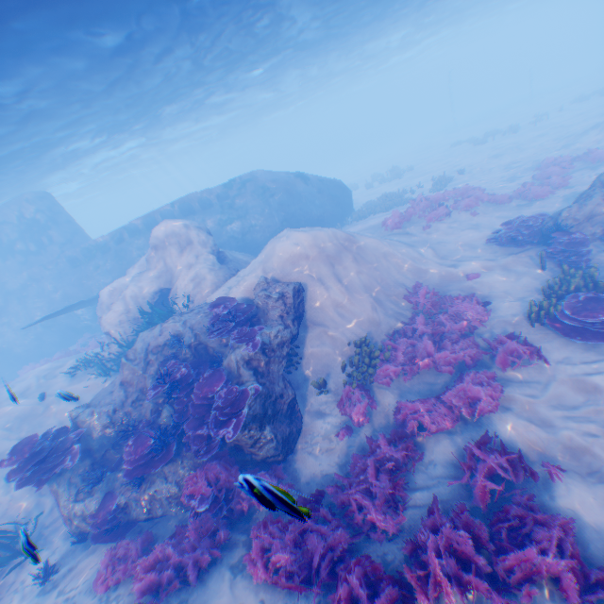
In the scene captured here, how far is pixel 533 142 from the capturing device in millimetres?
25172

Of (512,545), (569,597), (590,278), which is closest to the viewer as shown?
(569,597)

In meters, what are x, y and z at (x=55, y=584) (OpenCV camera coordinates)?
(-5.87, 6.72, 7.18)

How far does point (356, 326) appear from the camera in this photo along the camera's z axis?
33.5 ft

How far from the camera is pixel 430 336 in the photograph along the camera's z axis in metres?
9.47

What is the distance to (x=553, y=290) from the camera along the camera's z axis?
9.13 m

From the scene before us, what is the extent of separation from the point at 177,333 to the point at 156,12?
11861 millimetres

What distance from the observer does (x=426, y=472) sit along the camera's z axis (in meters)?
6.35

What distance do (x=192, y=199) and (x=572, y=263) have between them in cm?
2057

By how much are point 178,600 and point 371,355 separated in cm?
701

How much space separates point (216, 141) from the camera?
5081cm

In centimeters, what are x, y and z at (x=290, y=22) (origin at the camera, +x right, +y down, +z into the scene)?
(-66, -1565, 1689)

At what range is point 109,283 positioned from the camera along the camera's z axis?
21531 mm

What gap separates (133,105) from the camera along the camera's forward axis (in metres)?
19.2

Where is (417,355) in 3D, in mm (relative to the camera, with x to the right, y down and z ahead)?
(3493, 1611, 9125)

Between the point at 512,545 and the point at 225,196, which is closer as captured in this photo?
the point at 512,545

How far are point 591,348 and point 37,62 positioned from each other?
785 inches

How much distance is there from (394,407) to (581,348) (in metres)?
4.89

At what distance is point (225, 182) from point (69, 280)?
44.3 feet

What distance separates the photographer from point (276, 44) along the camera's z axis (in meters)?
19.3

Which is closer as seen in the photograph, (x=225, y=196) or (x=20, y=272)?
(x=225, y=196)

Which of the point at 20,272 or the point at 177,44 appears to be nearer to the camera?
the point at 177,44

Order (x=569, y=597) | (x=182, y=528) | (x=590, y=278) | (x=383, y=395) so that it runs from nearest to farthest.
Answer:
1. (x=569, y=597)
2. (x=182, y=528)
3. (x=383, y=395)
4. (x=590, y=278)
